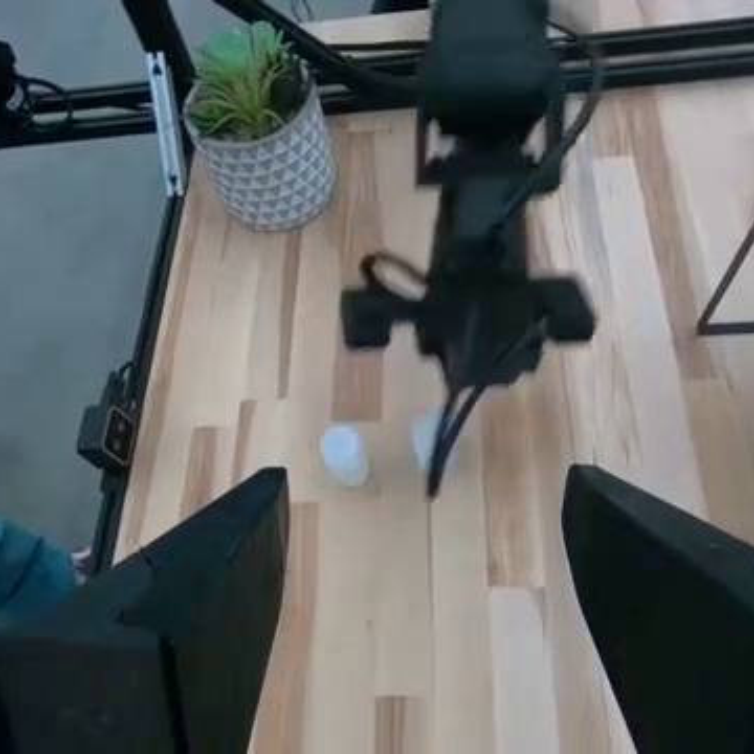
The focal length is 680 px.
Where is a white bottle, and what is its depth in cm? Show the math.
Pixel: (342, 440)
Edge pixels: (336, 425), (353, 486)
Span in the image = sqrt((353 - 336)^2 + (486 - 425)^2) = 63 px
Actual span: about 5.5 cm
Depth = focal length * actual span / span in the image = 680 * 5.5 / 63 = 59.4 cm
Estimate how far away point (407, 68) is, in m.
0.83
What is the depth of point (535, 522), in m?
0.55
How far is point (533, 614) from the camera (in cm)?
52.0
